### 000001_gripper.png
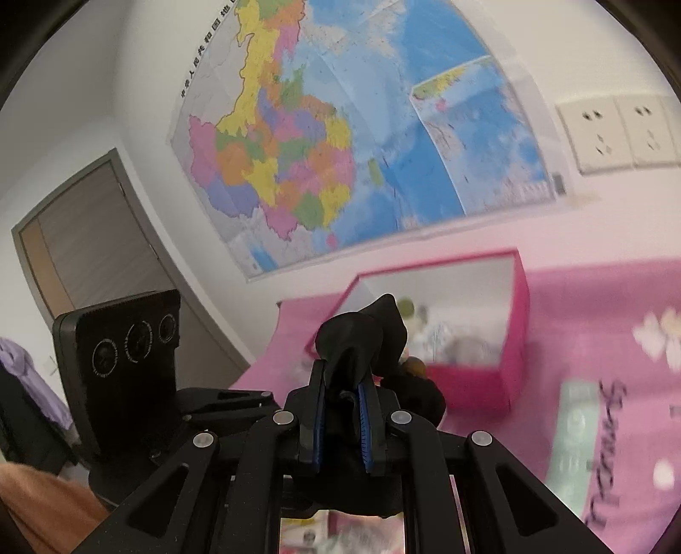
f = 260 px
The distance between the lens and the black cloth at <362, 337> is 11cm.
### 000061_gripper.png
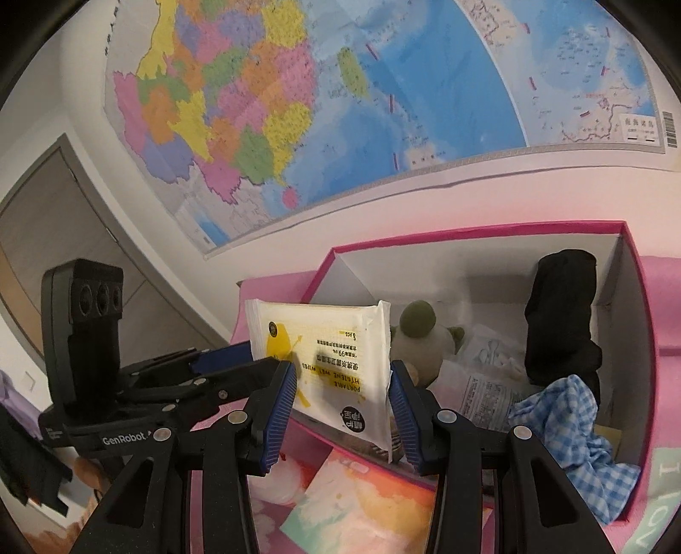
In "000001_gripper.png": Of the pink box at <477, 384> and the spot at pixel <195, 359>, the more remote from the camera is the spot at pixel <195, 359>.
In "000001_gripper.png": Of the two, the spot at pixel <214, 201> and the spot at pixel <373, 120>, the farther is the spot at pixel <214, 201>.
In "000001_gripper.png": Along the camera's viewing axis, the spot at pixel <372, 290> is 48cm out.
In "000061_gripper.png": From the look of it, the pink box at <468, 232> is 18cm from the camera.
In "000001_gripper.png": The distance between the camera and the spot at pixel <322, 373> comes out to 10cm.
